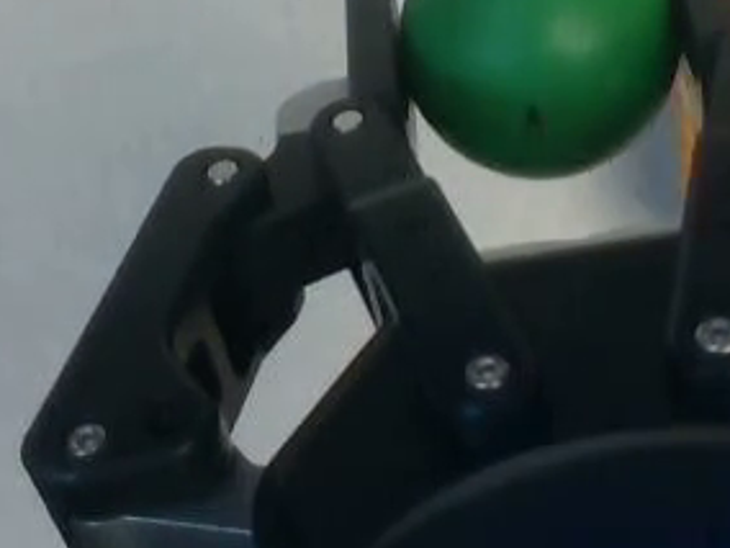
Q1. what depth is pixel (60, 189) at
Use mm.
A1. About 529 mm from the camera.

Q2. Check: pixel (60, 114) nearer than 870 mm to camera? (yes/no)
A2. Yes.

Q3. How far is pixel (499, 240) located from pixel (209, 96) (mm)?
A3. 113 mm or so.

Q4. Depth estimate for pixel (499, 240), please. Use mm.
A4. 539 mm.

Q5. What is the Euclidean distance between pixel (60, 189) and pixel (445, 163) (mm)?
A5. Looks like 131 mm.

